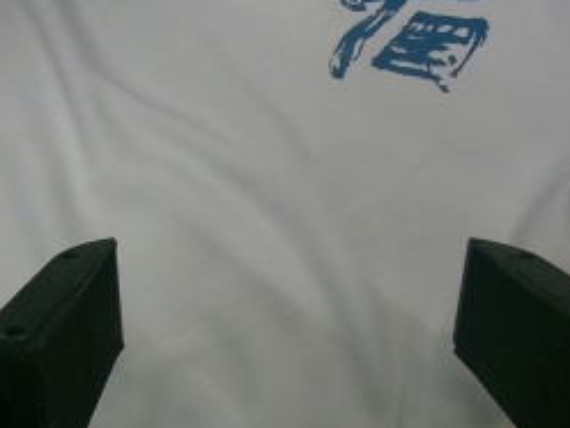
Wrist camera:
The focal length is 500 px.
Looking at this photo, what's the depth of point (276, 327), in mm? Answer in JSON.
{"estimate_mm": 128}
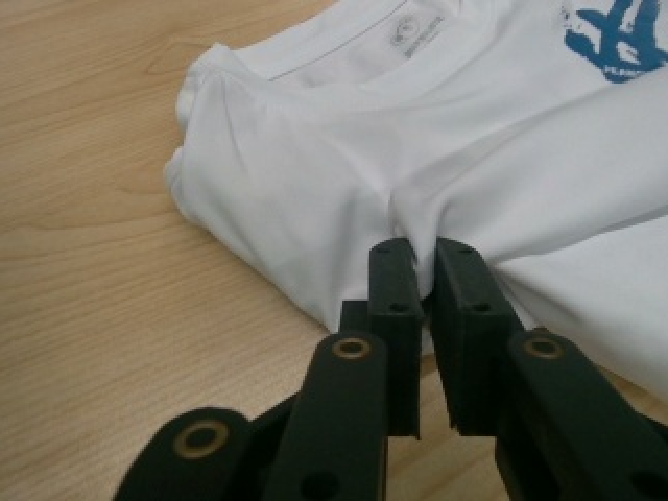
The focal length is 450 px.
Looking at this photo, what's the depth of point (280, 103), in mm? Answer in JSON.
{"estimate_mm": 169}
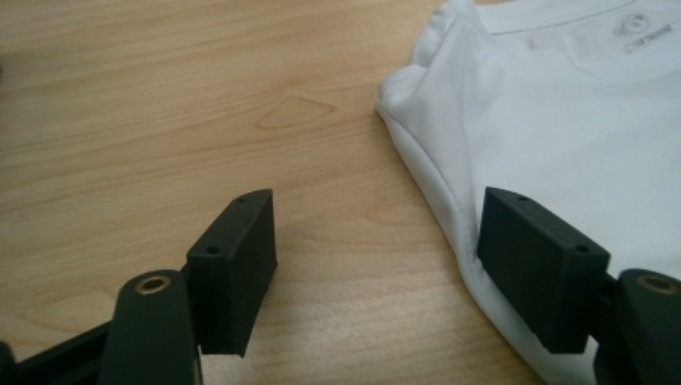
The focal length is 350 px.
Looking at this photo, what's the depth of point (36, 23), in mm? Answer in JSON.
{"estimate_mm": 171}
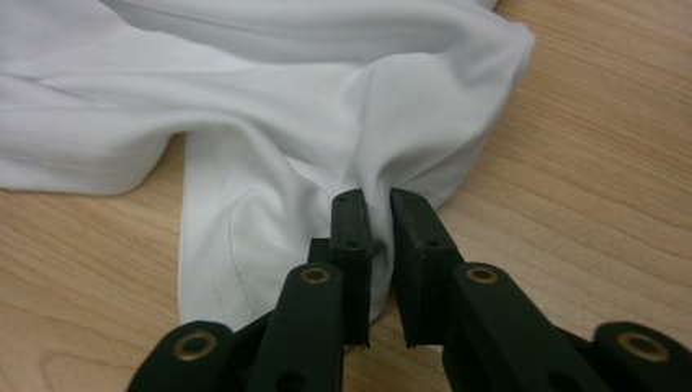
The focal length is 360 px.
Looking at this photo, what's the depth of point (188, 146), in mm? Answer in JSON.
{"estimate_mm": 114}
